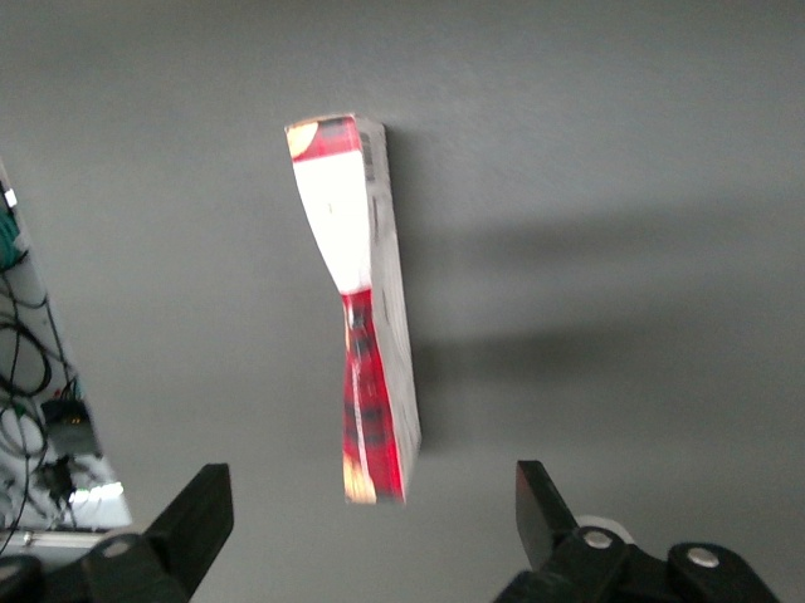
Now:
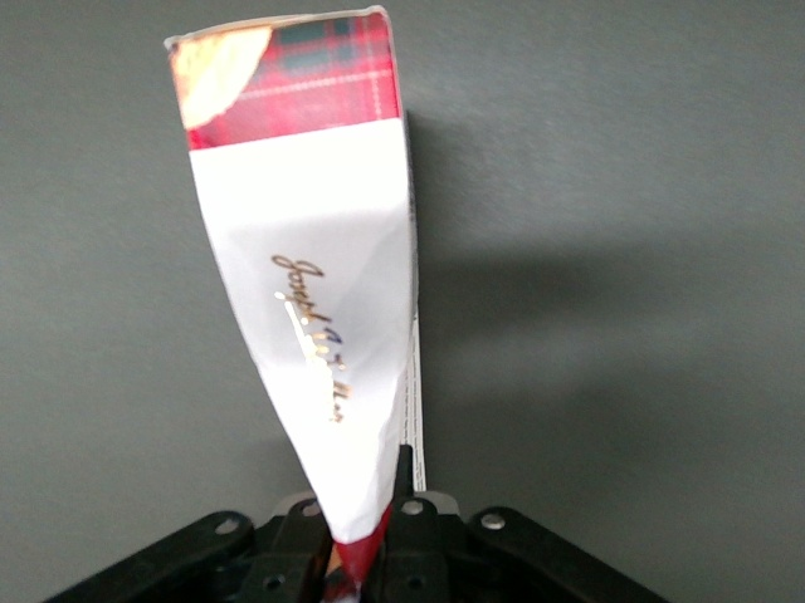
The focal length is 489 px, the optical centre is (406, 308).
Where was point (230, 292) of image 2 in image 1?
[311, 213]
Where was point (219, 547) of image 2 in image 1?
on the gripper
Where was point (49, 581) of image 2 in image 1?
[207, 374]
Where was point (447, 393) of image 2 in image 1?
[412, 274]
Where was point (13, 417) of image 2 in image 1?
[190, 285]
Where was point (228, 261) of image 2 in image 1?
[311, 203]
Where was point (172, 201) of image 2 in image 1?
[274, 171]
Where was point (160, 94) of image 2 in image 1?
[269, 116]
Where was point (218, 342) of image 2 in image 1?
[296, 245]
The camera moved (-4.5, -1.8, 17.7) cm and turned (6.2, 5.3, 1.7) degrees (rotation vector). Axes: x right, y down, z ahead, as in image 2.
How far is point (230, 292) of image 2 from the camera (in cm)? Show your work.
In image 1: (311, 213)
Lens distortion: small
Corrected for the turn = (311, 213) rotated by (-6.2, -5.3, -1.7) degrees = (263, 269)
Disparity in x = 263 − 230 = 33 px
Pixels from centre = 263 − 406 = -143 px
Depth = (focal length × move right − pixels from centre × move ahead) ÷ disparity = (489 × (-4.5) − (-143) × 17.7) ÷ 33 = (-2200.5 − (-2531.1)) ÷ 33 = 330.6 ÷ 33 = 10.0 cm
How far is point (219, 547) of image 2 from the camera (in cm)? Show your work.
In image 1: it moves with the camera, so can't triangulate
Depth by eye ≈ 10.2 cm
